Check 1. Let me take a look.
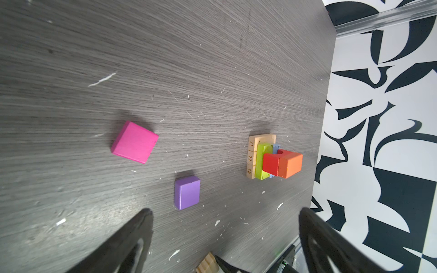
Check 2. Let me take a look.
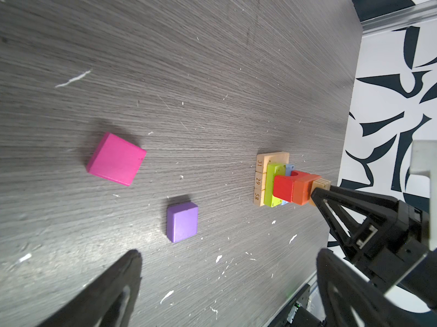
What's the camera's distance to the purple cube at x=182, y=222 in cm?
18.7 cm

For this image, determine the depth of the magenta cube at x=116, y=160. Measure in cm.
13.9 cm

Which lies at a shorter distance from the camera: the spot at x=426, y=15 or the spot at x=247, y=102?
the spot at x=247, y=102

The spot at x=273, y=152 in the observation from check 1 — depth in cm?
28.6 cm

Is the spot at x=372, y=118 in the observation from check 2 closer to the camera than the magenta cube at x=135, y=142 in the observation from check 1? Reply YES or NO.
NO

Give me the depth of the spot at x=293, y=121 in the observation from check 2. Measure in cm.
33.1 cm

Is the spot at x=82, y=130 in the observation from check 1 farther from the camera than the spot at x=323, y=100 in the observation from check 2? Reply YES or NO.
NO

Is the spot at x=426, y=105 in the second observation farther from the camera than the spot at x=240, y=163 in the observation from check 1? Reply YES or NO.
YES

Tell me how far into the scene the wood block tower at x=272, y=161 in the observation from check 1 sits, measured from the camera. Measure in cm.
25.7 cm

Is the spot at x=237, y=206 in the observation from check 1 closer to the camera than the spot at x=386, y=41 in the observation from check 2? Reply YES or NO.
YES

